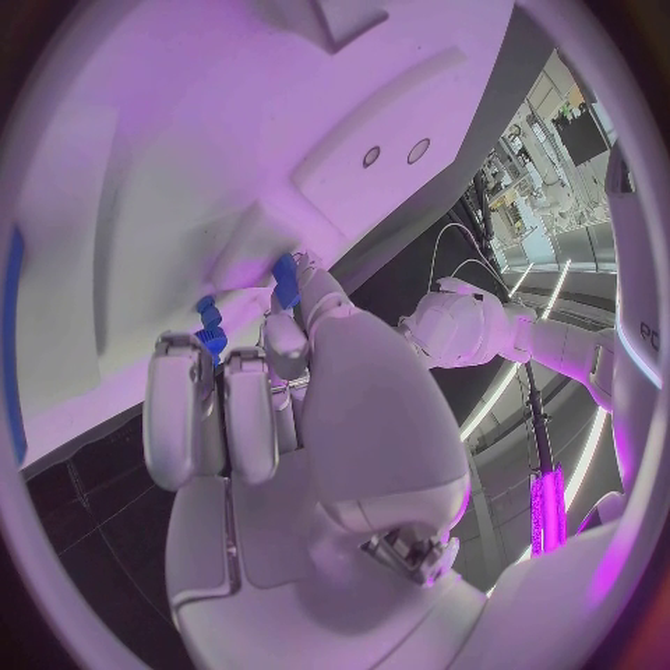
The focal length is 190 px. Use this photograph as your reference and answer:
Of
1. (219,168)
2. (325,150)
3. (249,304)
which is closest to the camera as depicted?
(219,168)

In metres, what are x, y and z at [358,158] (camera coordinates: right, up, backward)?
(0.016, 0.078, -0.086)

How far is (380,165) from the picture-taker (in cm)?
10.3

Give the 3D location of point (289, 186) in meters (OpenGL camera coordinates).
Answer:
(-0.020, 0.061, -0.084)

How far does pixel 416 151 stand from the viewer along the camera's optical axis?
0.351ft

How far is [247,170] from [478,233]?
30.16 inches

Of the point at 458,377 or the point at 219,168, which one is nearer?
the point at 219,168

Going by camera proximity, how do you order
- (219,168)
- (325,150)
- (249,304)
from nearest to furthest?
(219,168) < (325,150) < (249,304)

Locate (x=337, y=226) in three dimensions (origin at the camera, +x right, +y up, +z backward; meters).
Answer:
(0.007, 0.069, -0.142)

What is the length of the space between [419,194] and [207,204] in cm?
25.3

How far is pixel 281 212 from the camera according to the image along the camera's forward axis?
95mm

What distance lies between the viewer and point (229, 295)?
133 mm

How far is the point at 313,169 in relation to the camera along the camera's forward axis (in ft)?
0.256

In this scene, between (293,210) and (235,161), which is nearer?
(235,161)

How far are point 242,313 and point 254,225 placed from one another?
0.108 metres

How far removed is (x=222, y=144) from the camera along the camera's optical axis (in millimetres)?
45

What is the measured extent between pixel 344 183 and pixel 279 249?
0.176 feet

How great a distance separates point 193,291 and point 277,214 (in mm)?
63

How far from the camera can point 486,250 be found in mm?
501

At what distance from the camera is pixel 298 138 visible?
6.3 centimetres

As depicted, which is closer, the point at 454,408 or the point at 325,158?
the point at 325,158

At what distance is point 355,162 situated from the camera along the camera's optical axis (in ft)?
0.288

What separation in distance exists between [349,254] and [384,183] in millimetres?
125
